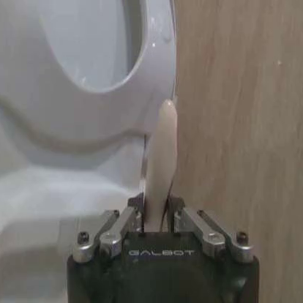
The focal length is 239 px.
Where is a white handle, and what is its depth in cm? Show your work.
Pixel: (163, 150)
Opposite edges: (147, 163), (176, 165)
Apparent size = sqrt((176 - 147)^2 + (165 - 163)^2) = 29 px
Physical size: about 2.4 cm
Distance from the camera = focal length * physical size / apparent size = 239 * 2.4 / 29 = 19.8 cm
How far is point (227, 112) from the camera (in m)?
0.75
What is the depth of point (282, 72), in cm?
64.5
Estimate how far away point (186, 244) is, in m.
0.13
